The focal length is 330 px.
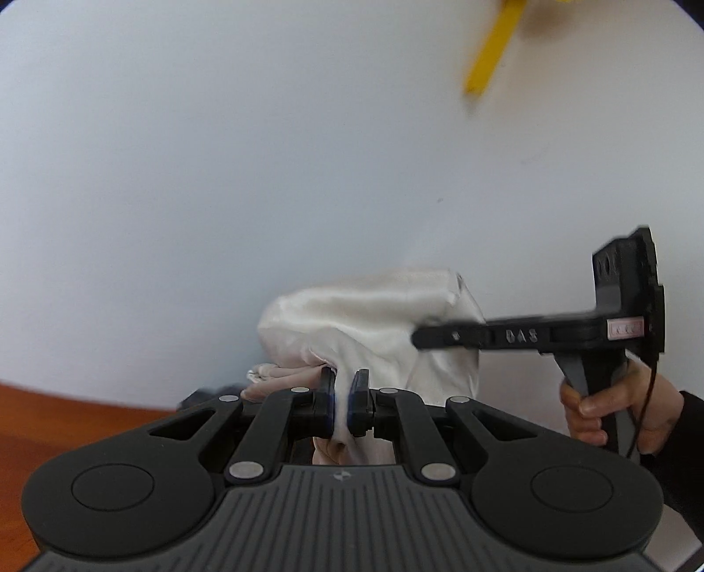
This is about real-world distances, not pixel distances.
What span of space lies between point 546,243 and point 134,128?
0.558 meters

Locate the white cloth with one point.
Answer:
(352,317)

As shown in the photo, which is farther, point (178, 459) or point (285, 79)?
point (285, 79)

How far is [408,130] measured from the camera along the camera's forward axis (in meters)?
0.461

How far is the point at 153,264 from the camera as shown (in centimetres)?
38.7

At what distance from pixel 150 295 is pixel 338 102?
0.370 meters

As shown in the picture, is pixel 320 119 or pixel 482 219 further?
pixel 482 219

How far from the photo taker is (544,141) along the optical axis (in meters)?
0.420

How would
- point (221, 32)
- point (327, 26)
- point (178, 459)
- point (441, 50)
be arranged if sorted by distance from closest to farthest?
point (178, 459) < point (221, 32) < point (327, 26) < point (441, 50)

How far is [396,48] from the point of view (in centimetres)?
37.3

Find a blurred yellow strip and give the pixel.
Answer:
(493, 49)

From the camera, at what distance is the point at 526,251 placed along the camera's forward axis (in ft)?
1.431

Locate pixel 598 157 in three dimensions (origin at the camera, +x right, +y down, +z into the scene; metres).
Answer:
(0.363, -0.206, 0.351)

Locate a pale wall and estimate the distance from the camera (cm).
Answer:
[219, 175], 37.2 cm

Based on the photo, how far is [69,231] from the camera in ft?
0.980

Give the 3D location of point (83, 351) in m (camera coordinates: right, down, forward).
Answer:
(-0.411, 0.083, 0.384)

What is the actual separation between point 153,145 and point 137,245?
0.131 metres

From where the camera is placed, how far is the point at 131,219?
341mm

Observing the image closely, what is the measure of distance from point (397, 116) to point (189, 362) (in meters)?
0.508

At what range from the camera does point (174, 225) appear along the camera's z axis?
37.6cm
